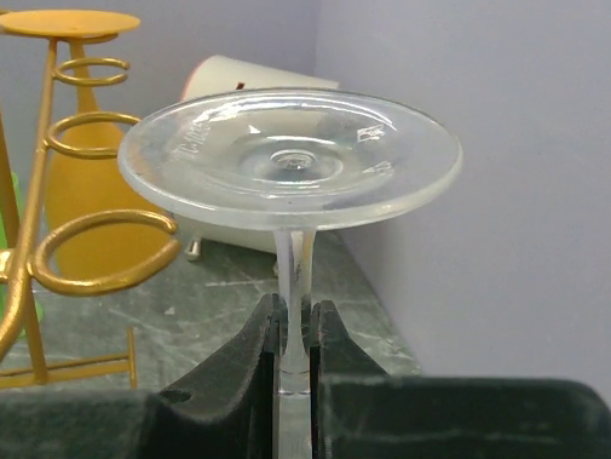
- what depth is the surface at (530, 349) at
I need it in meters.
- 0.386 meters
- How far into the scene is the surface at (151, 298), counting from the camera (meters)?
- 0.590 meters
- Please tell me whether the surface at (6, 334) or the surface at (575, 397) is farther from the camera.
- The surface at (6, 334)
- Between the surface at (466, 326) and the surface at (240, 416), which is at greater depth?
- The surface at (466, 326)
